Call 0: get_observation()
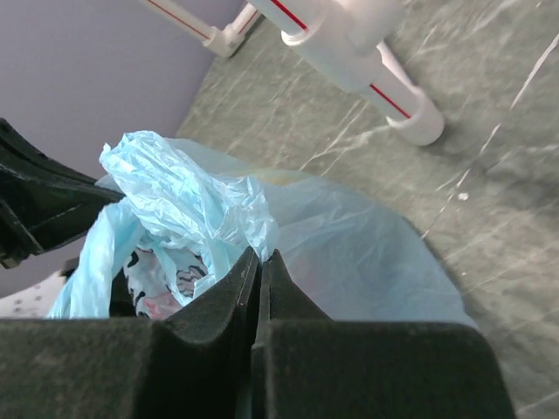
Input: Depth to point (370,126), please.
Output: 38.1 cm
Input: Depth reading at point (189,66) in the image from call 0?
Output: 67.3 cm
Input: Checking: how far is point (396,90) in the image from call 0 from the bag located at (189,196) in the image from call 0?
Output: 17.1 cm
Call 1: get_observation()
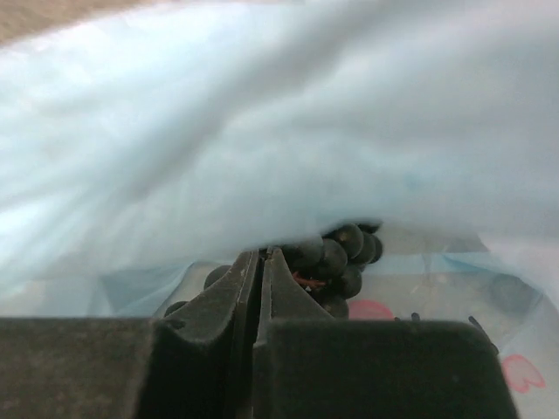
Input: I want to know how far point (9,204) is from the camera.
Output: 23.8 cm
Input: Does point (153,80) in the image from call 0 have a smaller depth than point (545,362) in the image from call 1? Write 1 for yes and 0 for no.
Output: 0
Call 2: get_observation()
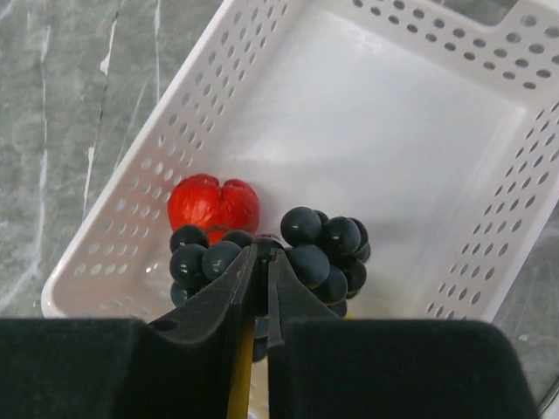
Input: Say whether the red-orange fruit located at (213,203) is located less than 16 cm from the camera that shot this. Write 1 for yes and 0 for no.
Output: 0
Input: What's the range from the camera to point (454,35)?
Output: 25.4 cm
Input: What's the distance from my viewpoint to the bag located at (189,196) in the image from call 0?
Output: 17.5 cm
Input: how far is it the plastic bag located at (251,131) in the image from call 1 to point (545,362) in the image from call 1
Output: 22.3 cm
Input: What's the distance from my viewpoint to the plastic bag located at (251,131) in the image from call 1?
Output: 24.0 cm
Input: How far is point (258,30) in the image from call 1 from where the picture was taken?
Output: 23.7 cm
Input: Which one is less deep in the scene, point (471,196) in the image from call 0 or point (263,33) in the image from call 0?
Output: point (471,196) in the image from call 0
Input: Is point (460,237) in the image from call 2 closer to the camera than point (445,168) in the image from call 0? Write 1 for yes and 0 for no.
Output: 1
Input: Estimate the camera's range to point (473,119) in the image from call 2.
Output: 27.6 cm
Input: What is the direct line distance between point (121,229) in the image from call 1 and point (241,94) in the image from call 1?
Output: 11.4 cm
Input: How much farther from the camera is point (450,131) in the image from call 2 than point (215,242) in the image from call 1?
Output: 3.7 cm
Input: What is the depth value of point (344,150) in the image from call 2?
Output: 28.2 cm
